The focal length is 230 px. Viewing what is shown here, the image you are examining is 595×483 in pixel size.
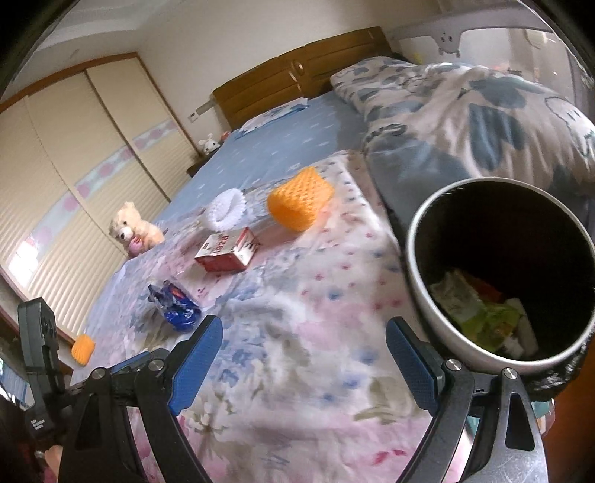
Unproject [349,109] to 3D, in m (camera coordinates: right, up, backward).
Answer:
(0.241, 0.759, -1.006)

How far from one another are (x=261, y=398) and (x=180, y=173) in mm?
2513

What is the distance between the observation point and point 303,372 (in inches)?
6.17

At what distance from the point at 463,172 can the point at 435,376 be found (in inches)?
10.81

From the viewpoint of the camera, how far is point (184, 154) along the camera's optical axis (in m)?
2.155

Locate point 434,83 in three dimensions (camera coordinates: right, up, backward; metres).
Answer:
(0.413, 0.541, -0.475)

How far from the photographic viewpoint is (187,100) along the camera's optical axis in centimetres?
188.0

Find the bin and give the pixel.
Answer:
(420, 268)

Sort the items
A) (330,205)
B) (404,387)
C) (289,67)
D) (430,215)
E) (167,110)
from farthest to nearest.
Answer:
(167,110) → (289,67) → (330,205) → (430,215) → (404,387)

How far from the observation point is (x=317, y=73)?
162.6 cm

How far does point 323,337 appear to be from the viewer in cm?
17.1

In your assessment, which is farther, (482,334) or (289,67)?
(289,67)

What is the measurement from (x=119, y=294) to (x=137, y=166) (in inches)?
67.75

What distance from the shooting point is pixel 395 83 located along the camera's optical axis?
2.636 feet

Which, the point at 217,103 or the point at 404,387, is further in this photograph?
the point at 217,103

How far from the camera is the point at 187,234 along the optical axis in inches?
18.46

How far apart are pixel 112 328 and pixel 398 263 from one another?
0.565 meters

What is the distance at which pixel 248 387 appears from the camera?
0.539ft
